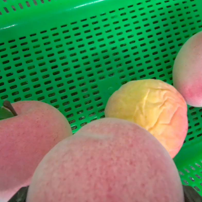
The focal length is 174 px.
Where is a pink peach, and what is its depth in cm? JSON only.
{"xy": [104, 183], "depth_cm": 7.0}
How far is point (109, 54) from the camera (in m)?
0.200
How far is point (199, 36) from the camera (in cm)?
16.2
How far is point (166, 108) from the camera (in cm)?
13.5
